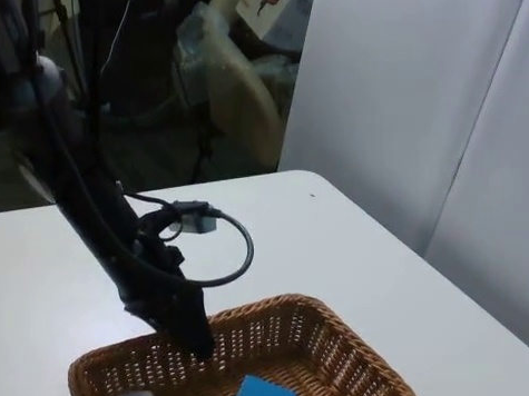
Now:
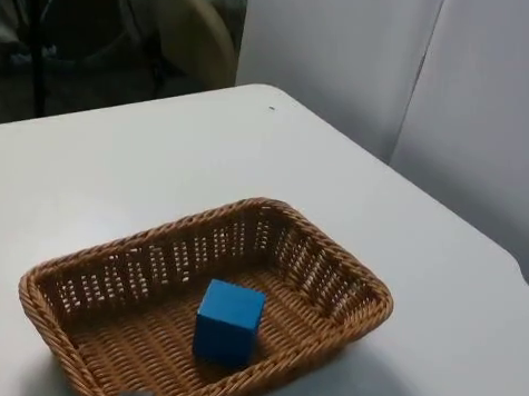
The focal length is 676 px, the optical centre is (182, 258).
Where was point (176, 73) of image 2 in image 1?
[223, 136]
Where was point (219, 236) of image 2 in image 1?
[256, 328]
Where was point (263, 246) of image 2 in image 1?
[297, 339]
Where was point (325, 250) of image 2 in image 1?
[356, 350]
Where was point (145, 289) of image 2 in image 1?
[183, 376]
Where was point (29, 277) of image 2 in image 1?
[77, 365]
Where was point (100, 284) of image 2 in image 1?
[142, 371]
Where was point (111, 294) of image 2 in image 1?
[152, 380]
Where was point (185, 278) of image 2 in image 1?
[221, 367]
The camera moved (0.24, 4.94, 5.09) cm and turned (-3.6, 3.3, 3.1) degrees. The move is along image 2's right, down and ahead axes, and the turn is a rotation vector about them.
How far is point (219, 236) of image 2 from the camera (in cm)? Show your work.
Match in image 1: (256, 328)
Lens distortion: small
Corrected for the turn = (256, 328) rotated by (3.6, -3.3, -3.1) degrees = (219, 282)
Parallax in y = 282 − 236 = 46 px
Pixels from centre = 282 − 258 = 24 px
Depth = (focal length × move down − pixels from centre × move ahead) / parallax = (676 × 4.94 − 24 × 5.09) / 46 = (3339.44 − 122.16) / 46 = 3217.28 / 46 = 69.9 cm
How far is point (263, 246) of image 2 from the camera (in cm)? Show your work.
Match in image 1: (297, 339)
Lens distortion: small
Corrected for the turn = (297, 339) rotated by (3.6, -3.3, -3.1) degrees = (260, 291)
Parallax in y = 291 − 246 = 45 px
Pixels from centre = 291 − 258 = 33 px
Depth = (focal length × move down − pixels from centre × move ahead) / parallax = (676 × 4.94 − 33 × 5.09) / 45 = (3339.44 − 167.97) / 45 = 3171.47 / 45 = 70.5 cm
